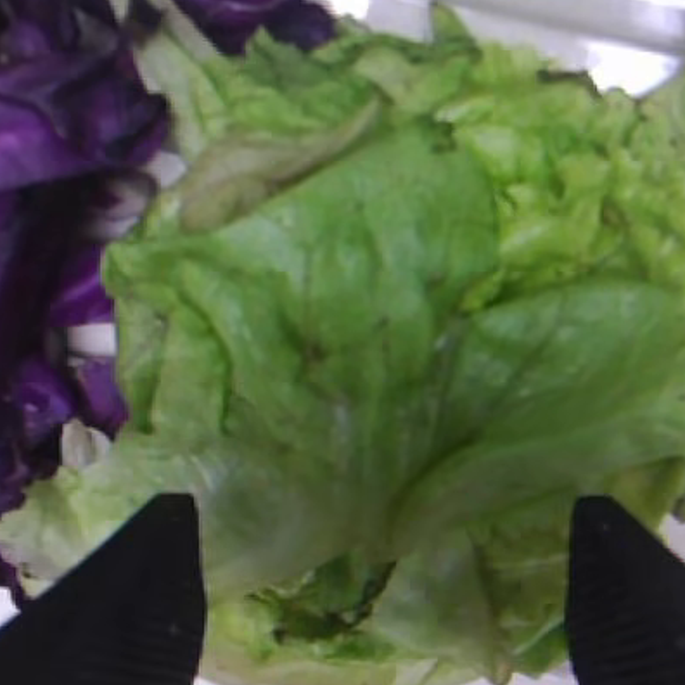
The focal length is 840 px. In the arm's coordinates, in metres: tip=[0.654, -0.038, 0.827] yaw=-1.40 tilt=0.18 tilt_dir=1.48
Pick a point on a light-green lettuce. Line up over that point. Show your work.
Light-green lettuce: at (435, 338)
Where the gripper would land: (399, 515)
Gap right in the image ≈ 0.005 m
Gap up in the image ≈ 0.029 m
Image right, in the arm's axes = (cos(yaw), sin(yaw)) = (cos(-1.40), sin(-1.40)) = (0.170, -0.985)
Image up, in the arm's axes = (-sin(yaw), cos(yaw)) = (0.985, 0.170)
Move = gap right * image right + gap up * image up = 0.005 * (0.170, -0.985) + 0.029 * (0.985, 0.170) = (0.029, 0.000) m
Target = tip + move = (0.654, -0.038) + (0.029, 0.000) = (0.683, -0.038) m
Length of the move = sqrt(0.029^2 + 0.000^2) = 0.029 m
Already lined up (within 0.02 m)? 0.029 >= 0.02, so no
